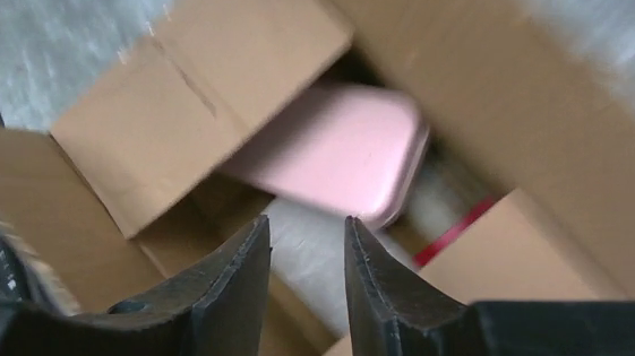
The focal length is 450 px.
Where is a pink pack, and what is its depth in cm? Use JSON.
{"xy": [335, 158], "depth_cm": 24.3}
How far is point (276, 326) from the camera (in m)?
0.274
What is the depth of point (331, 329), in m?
0.288
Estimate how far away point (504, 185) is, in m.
0.219
